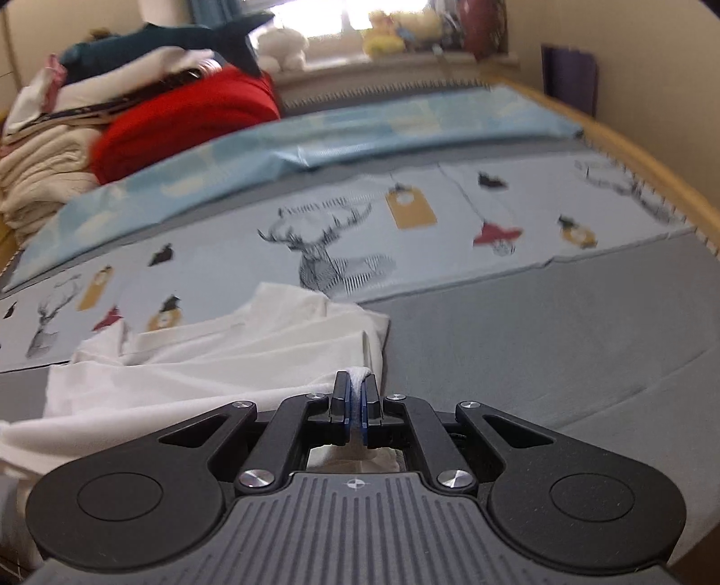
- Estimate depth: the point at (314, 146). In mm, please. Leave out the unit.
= 731
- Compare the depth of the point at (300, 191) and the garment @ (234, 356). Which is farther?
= point at (300, 191)
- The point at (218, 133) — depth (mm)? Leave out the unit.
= 770
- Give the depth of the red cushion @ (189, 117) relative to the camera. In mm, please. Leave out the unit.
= 711
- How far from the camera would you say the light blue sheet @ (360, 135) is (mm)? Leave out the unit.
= 761
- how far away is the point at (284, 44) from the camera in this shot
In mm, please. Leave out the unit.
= 1060
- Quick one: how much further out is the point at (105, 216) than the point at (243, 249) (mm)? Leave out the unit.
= 197
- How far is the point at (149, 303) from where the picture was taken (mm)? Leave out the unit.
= 474
